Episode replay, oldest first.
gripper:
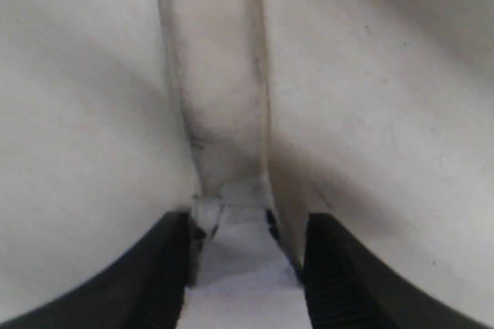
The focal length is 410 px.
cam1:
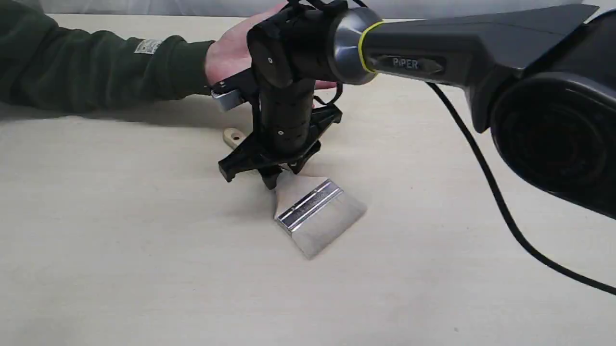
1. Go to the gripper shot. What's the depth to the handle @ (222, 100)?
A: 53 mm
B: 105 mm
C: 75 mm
B: 105 mm
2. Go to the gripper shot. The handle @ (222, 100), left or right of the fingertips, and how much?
left 7 mm
